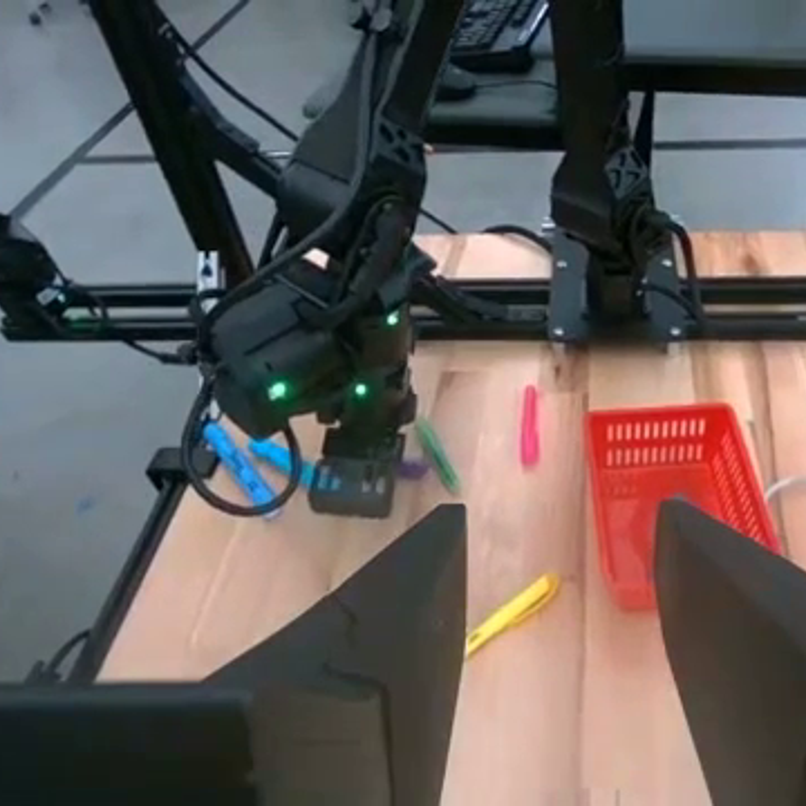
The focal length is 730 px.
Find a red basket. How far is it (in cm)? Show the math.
Pixel: (666, 451)
Endpoints: (593, 514), (760, 490)
Apparent span = √((760 - 593)² + (514 - 490)²) = 169 px
Actual span ≈ 12.2 cm
Depth = focal length × actual span / apparent span = 730 × 12.2 / 169 = 52.7 cm
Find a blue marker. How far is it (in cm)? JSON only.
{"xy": [242, 469], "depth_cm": 61.1}
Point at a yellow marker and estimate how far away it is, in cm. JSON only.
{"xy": [531, 601], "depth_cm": 50.7}
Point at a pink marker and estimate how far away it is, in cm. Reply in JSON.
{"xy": [531, 392], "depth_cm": 65.6}
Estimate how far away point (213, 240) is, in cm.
65.2
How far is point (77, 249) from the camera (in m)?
2.45
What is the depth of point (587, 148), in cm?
55.9
